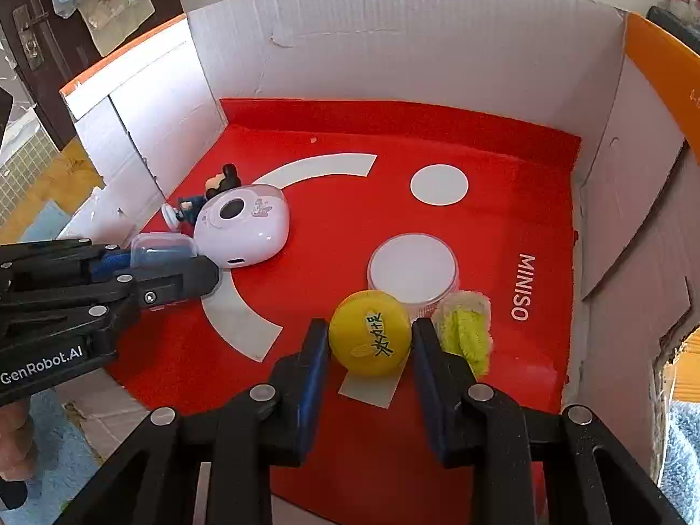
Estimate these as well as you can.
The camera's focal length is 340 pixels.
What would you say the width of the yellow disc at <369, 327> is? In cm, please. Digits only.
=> 2.8
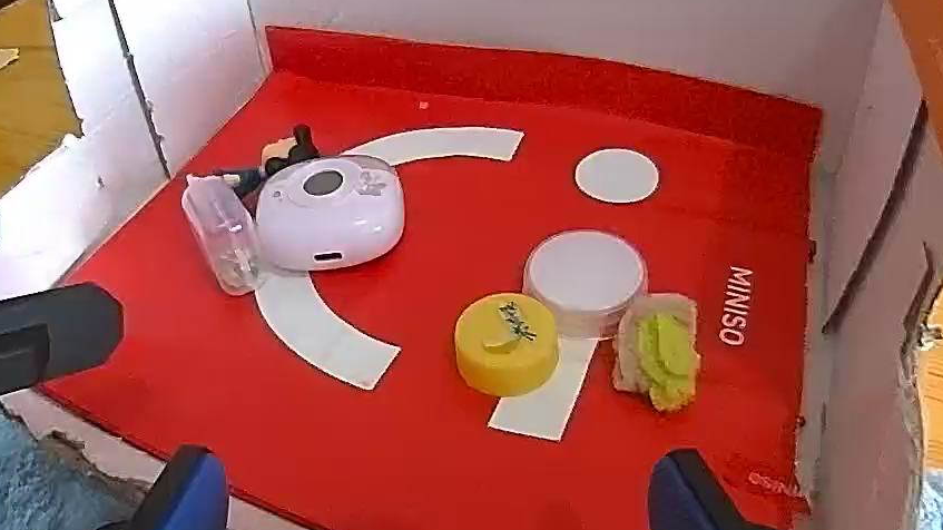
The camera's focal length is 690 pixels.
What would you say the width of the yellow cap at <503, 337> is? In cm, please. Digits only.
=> 2.8
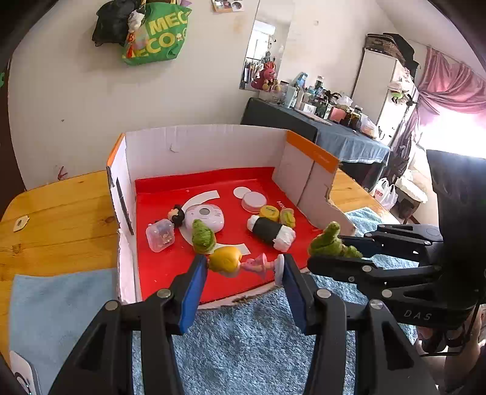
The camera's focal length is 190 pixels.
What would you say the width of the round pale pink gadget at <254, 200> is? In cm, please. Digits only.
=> 3.4
